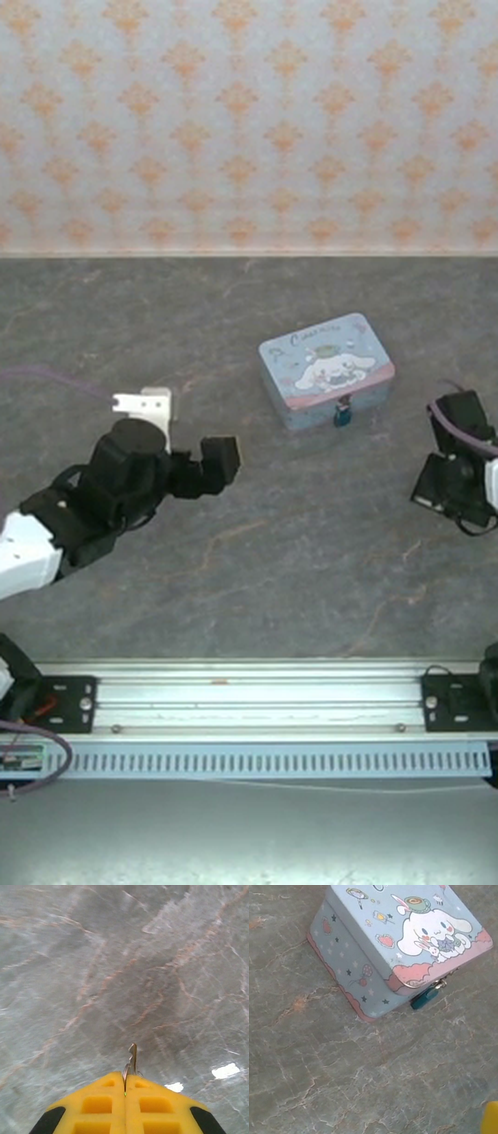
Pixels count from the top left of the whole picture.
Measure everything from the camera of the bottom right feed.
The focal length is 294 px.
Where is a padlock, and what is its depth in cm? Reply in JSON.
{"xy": [423, 999], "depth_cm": 32.6}
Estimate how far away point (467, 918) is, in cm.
33.6
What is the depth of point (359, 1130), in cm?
24.6
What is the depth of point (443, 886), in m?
0.35
